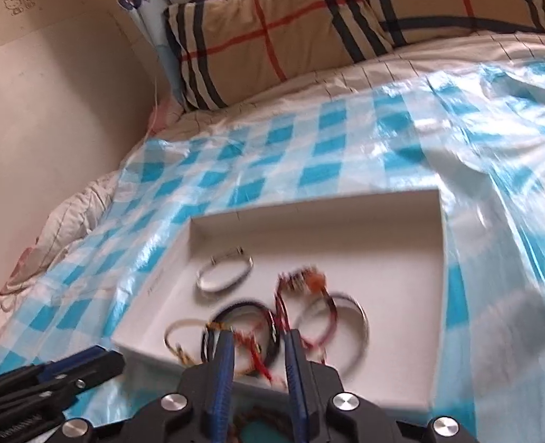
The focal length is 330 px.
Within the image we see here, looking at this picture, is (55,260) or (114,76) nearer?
(55,260)

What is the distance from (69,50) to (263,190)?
3.330 feet

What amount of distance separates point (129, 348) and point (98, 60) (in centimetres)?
117.0

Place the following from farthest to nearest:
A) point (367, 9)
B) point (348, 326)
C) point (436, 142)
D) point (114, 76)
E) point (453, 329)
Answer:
point (114, 76) > point (367, 9) > point (436, 142) > point (348, 326) > point (453, 329)

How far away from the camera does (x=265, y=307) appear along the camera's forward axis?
26.5 centimetres

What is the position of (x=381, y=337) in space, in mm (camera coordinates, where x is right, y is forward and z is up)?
(78, 210, -79)

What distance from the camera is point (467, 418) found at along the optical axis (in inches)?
5.27

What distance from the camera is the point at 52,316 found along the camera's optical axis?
0.43 m

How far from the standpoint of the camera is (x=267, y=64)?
83.2 cm

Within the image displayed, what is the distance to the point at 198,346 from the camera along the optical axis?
27.5 cm

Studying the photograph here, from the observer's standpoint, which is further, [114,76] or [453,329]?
[114,76]

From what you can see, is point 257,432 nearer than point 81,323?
Yes

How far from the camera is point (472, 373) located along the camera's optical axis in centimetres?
15.2

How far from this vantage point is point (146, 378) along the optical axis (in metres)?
0.27

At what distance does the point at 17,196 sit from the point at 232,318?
0.82 m

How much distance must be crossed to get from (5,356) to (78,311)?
0.18 metres

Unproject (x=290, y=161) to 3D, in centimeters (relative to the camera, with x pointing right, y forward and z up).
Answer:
(2.8, 51.6, 9.6)

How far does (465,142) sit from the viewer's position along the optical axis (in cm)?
32.4

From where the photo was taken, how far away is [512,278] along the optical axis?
0.17m

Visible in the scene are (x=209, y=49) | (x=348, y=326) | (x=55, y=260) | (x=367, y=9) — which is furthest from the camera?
(x=209, y=49)

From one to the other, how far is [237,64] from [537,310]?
91.3cm

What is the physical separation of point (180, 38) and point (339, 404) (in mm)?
1073

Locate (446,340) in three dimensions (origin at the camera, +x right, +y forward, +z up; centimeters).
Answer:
(11.7, 18.4, -7.5)
